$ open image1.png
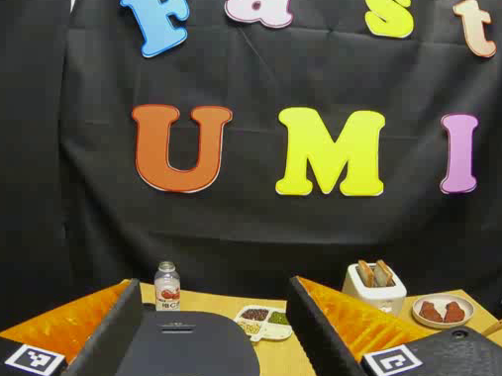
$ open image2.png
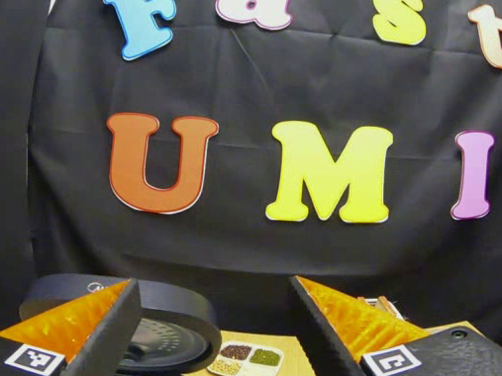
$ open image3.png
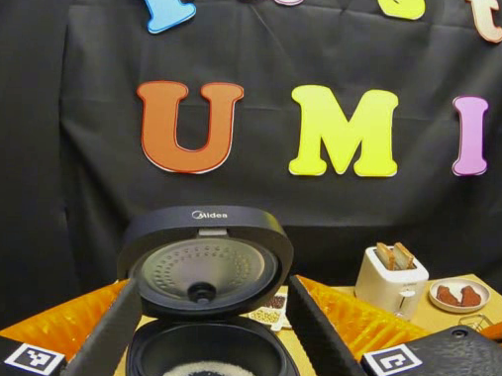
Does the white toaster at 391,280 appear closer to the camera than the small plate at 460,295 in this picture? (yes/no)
yes
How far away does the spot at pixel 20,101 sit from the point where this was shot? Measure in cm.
65.8 cm
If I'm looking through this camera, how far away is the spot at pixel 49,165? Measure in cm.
79.8 cm
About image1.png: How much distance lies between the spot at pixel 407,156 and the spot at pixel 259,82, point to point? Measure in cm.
52.5 cm
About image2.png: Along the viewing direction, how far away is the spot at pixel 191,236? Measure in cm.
82.2 cm
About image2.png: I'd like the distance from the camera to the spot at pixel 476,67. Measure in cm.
71.4 cm
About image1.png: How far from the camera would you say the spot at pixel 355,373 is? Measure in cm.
6.9 cm
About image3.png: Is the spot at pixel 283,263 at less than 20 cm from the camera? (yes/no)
no
